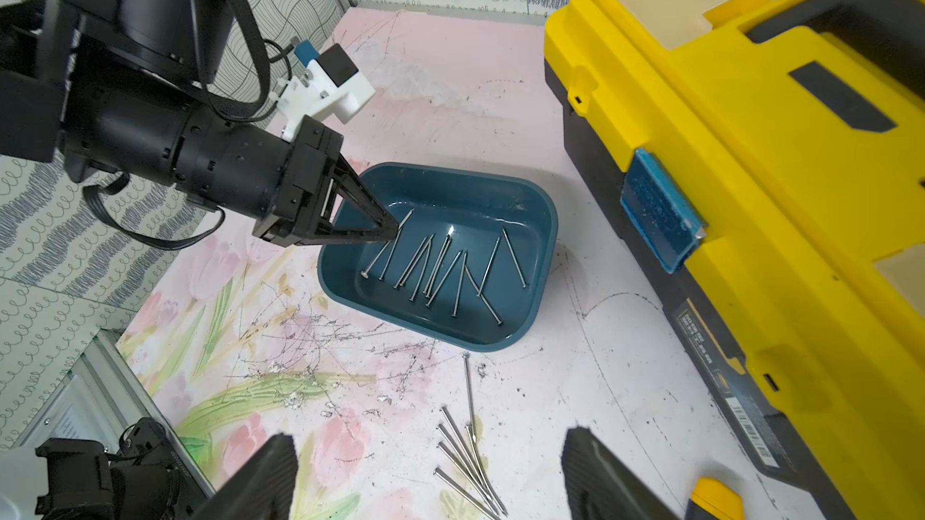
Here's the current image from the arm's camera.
### Tell me the along-axis distance from the gripper's tips to the yellow-lidded toolbox at x=737, y=67. Give it in mm.
157

### In the eye-in-hand camera, how far vertically is the yellow-lidded toolbox at x=737, y=67 from the gripper's approach line (mm)? Count down as positive.
-88

### In order to align with the yellow-lidded toolbox at x=737, y=67, should the arm translate left or right?
right

